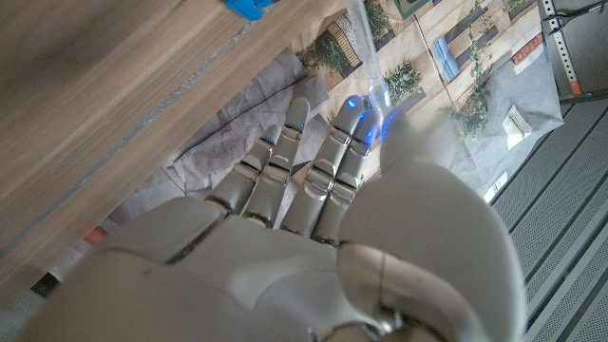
Q1. Depth estimate for the point at (126, 178), please. (Unit: centimeters)
A1. 38.6 cm

Q2. the depth at the point at (275, 121), in centimeters?
A2. 57.6 cm

Q3. Which is the closer of the two, the point at (447, 140) or the point at (531, 163)?
A3. The point at (447, 140)

Q4. Pick the nearer of the point at (443, 104) and the point at (94, 79).
A4. The point at (94, 79)

Q5. What's the depth to the point at (317, 142), in centimeters?
A5. 59.0 cm

Q6. What is the true 3D distance from the point at (447, 140) to the point at (94, 79), in centimeters?
A6. 81.3 cm

